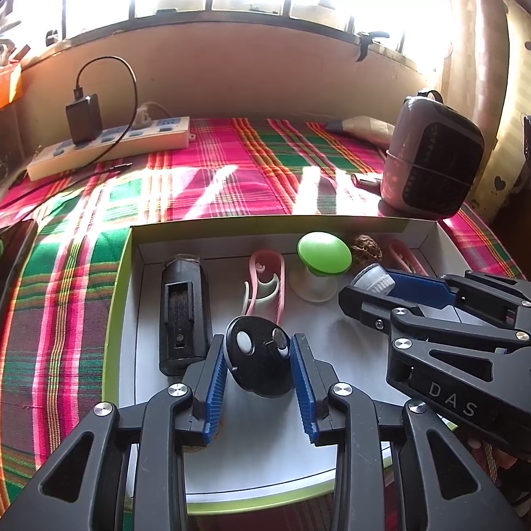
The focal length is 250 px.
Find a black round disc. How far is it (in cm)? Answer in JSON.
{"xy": [258, 357], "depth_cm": 10.4}
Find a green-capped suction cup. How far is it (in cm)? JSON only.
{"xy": [321, 256], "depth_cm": 13.8}
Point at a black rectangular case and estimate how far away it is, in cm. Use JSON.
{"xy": [183, 316], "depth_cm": 11.8}
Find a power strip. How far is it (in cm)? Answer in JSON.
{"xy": [144, 140], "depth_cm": 25.8}
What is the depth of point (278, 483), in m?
0.09
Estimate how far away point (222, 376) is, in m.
0.09
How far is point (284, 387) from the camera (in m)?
0.11
